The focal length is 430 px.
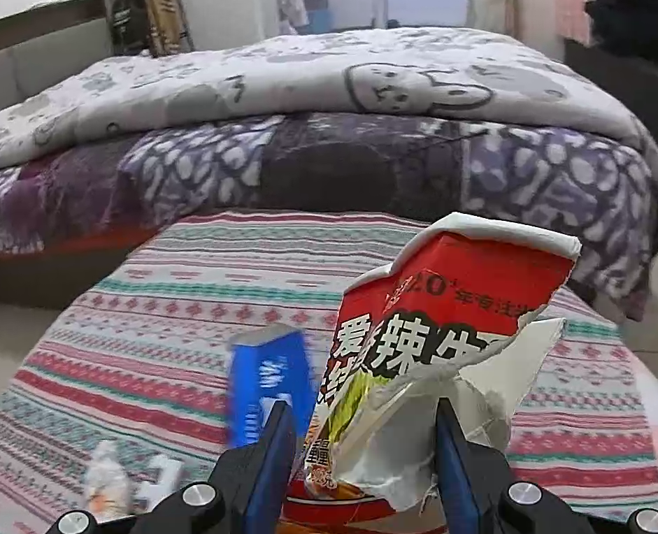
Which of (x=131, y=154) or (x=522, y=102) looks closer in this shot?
(x=522, y=102)

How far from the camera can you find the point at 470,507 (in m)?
0.068

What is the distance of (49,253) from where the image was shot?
73.6 cm

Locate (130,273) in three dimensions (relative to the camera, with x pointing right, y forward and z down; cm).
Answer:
(-23.5, 47.3, 0.4)

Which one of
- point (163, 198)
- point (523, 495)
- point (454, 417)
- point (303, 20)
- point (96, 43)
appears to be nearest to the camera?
point (523, 495)

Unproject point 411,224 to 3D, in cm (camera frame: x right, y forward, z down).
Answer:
(9.7, 50.2, -5.2)

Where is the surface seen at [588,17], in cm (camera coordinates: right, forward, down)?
(109.6, 140.8, -113.7)

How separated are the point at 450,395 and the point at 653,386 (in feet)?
0.969

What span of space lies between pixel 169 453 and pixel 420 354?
26.1 centimetres

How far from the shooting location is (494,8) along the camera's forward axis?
1852mm

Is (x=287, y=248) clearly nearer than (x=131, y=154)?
Yes

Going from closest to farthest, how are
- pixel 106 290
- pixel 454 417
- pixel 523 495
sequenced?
pixel 523 495
pixel 454 417
pixel 106 290

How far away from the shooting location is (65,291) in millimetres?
828

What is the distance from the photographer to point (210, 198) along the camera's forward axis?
583 mm

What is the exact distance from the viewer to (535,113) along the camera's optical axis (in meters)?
0.505

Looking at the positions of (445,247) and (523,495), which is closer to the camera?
(523,495)

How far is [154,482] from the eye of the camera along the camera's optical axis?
0.260 m

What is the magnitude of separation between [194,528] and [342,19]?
2.777 metres

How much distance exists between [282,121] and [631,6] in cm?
154.7

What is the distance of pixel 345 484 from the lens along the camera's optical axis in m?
0.088

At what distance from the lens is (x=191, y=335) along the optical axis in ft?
1.257

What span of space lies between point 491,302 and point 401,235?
1.261 ft

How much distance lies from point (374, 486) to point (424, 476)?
0.014m
